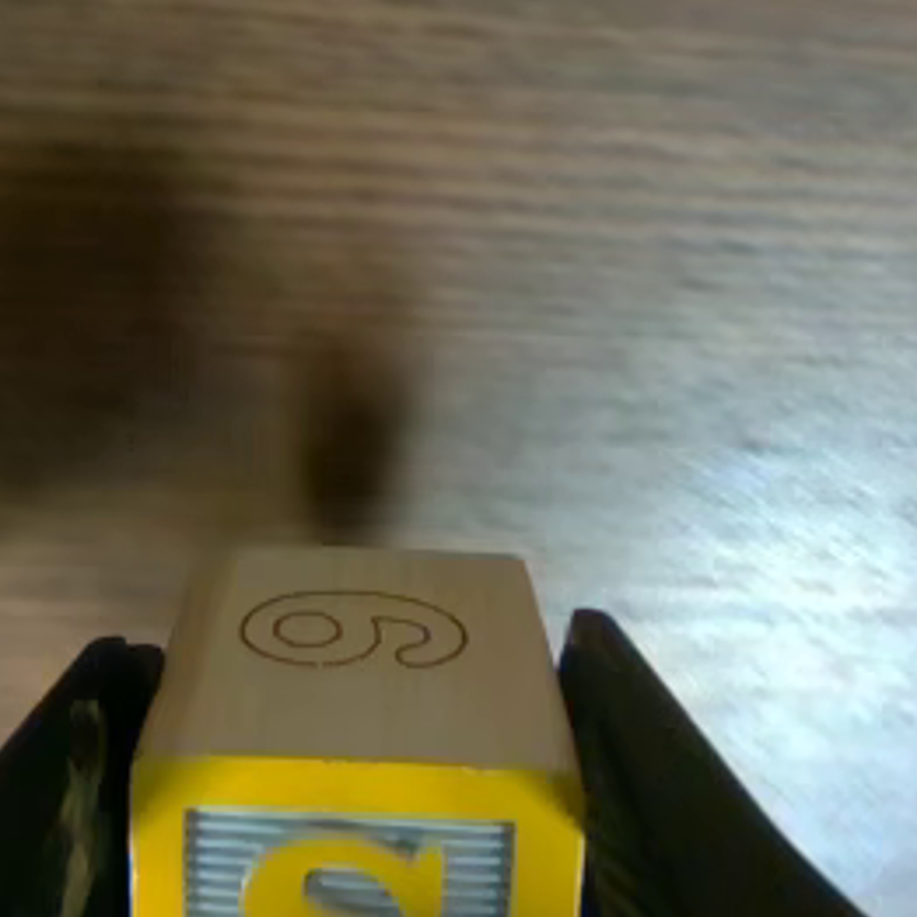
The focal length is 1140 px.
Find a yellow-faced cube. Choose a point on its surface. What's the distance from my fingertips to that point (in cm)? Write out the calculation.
Where the fingertips would meet: pixel (312, 699), depth ≈ 9.5 cm
Yellow-faced cube: pixel (358, 764), depth ≈ 7.4 cm
Forward = object depth - fingertip depth = 7.4 - 9.5 = -2.1 cm
Right of the fingertips ≈ 0.3 cm
Down from the fingertips ≈ -0.3 cm
Straight-line distance = sqrt(forward^2 + right^2 + down^2) = sqrt((-2.1)^2 + 0.3^2 + (-0.3)^2) = 2.1 cm
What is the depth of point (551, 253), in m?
0.108
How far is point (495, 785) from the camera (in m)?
0.074
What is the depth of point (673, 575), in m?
0.123
